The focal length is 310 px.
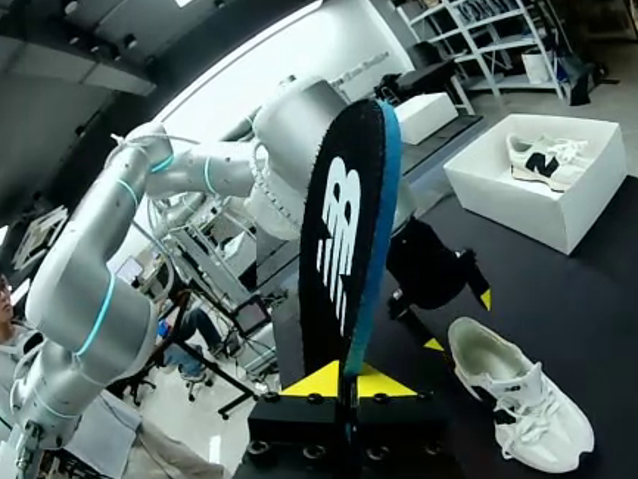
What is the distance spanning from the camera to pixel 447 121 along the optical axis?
139.6cm

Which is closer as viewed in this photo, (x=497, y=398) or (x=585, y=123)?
(x=497, y=398)

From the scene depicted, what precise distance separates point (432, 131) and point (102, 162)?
4866 millimetres

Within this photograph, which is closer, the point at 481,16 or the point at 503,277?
the point at 503,277

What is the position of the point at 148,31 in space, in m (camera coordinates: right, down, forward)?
(-2.248, -2.628, 2.835)

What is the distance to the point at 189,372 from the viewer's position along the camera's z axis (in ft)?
7.754

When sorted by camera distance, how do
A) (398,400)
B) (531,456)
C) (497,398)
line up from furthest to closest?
(497,398) → (531,456) → (398,400)

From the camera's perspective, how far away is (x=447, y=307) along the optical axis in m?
0.585

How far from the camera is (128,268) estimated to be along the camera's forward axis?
4.530 meters

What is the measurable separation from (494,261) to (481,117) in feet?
3.165

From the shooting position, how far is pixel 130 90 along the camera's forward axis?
3265 millimetres

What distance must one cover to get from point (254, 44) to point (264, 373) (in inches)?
166.61

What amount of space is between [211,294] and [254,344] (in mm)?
469

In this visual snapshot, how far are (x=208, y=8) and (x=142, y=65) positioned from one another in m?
1.251

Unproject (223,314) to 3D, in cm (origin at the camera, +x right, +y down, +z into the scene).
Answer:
(-66.8, 51.0, 202.4)

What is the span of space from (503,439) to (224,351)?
280.9 centimetres

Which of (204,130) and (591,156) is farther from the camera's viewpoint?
(204,130)

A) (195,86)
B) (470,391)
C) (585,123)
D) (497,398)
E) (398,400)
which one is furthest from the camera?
(195,86)

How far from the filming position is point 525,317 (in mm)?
441

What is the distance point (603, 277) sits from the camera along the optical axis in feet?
1.203

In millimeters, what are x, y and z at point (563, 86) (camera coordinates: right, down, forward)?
(2472, -1644, 2163)

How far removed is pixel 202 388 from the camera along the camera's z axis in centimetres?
248.8

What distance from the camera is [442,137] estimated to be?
4.263 feet
